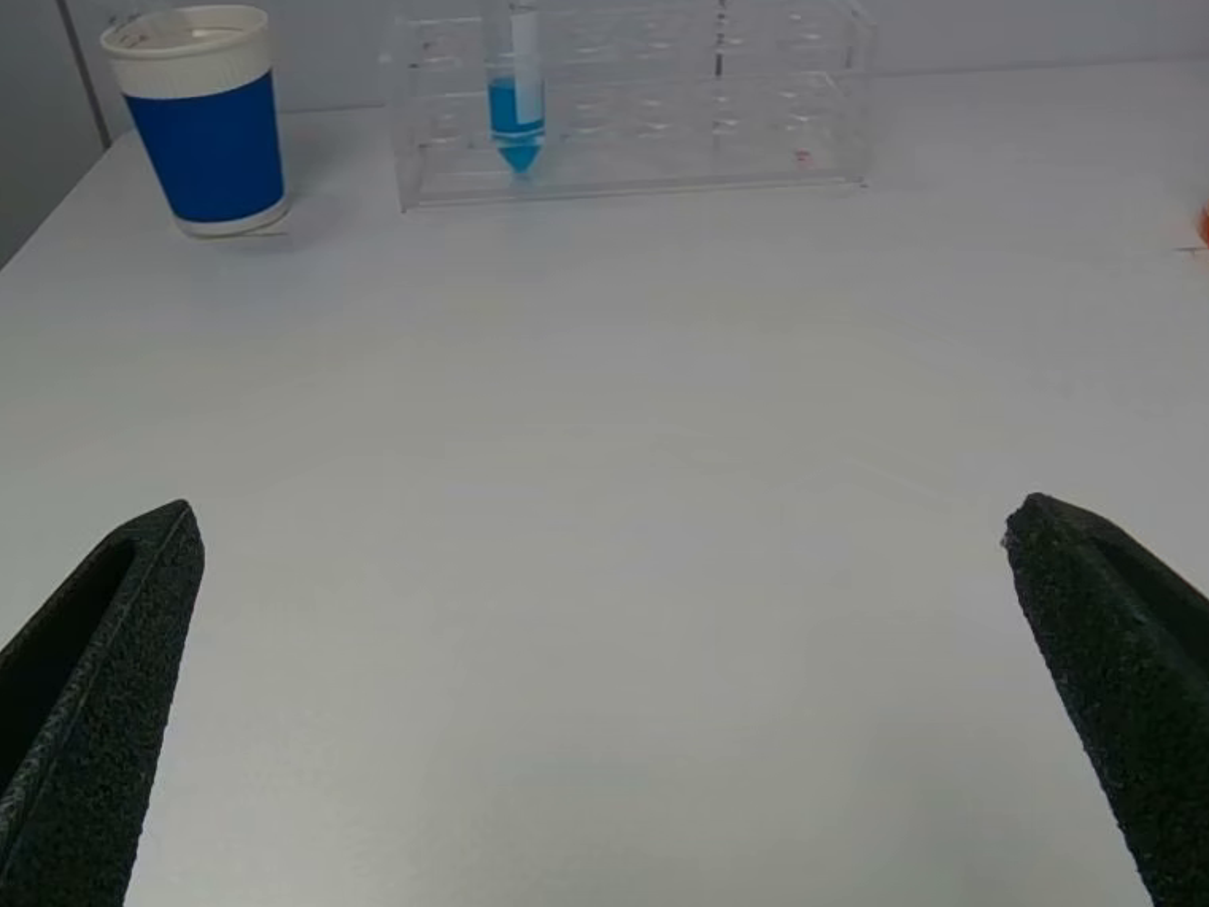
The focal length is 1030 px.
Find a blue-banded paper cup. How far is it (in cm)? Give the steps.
Pixel: (189, 53)
Edge pixels: (138, 128), (275, 114)
Apparent size = sqrt((275 - 138)^2 + (128 - 114)^2) = 138 px
Actual size: about 6.5 cm
Distance from the camera = focal length * actual size / apparent size = 1030 * 6.5 / 138 = 48.5 cm
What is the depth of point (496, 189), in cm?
53.3
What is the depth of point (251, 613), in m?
0.306
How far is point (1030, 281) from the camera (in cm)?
42.2
